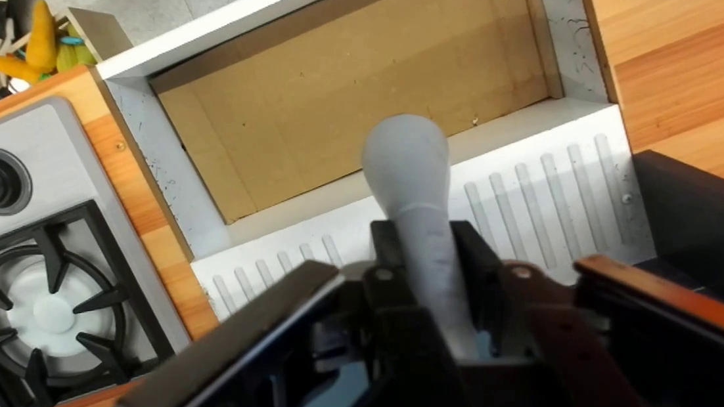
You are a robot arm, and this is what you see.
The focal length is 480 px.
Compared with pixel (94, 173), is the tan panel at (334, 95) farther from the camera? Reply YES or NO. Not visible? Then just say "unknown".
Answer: YES
